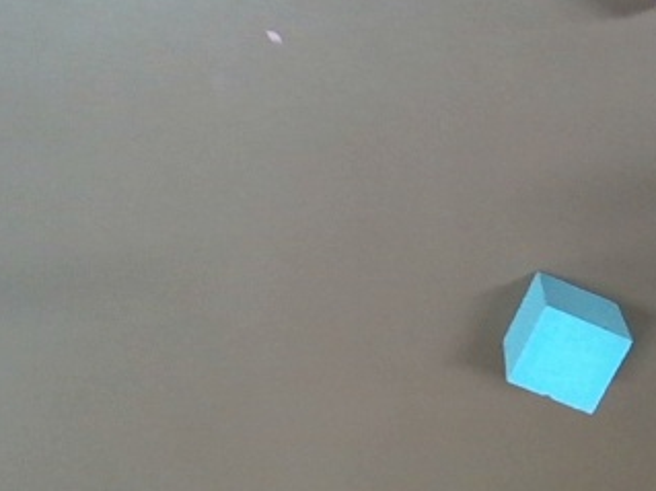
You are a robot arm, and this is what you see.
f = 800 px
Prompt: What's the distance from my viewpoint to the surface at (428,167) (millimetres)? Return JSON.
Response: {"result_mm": 520}

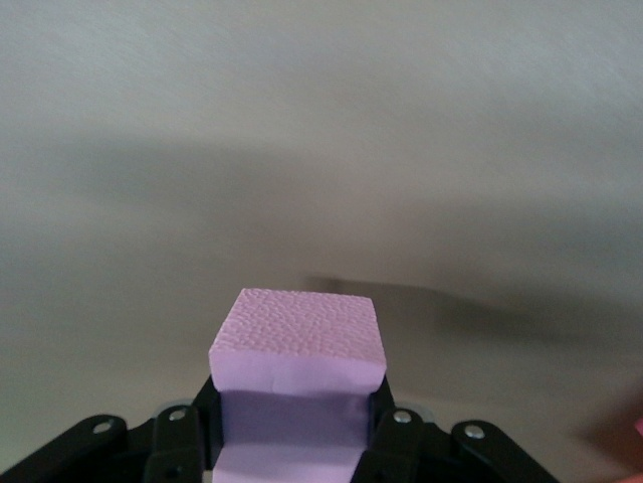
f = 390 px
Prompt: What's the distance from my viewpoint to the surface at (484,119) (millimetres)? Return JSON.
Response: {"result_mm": 193}

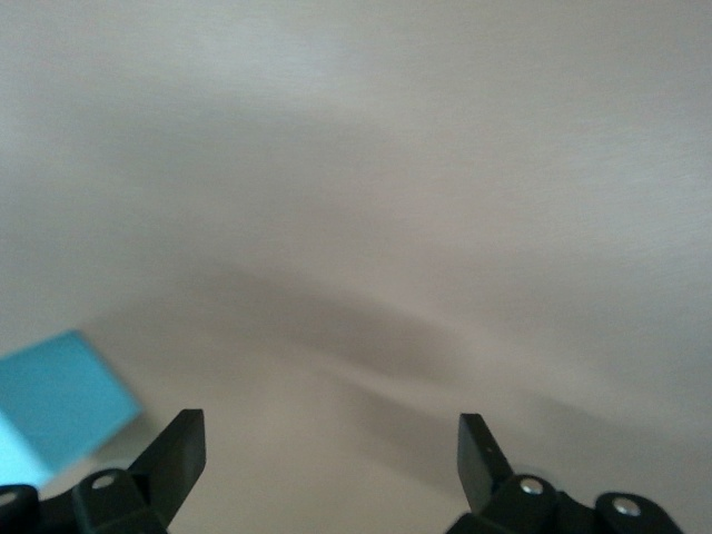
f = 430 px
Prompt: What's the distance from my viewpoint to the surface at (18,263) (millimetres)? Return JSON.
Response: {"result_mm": 244}

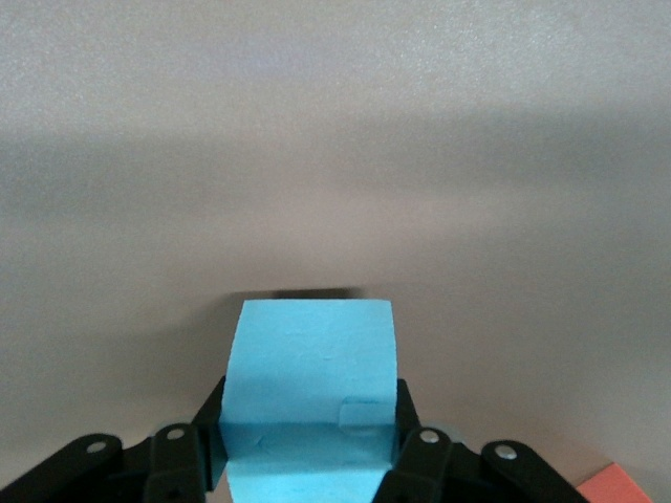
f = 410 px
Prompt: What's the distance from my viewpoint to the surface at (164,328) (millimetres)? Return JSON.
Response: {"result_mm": 181}

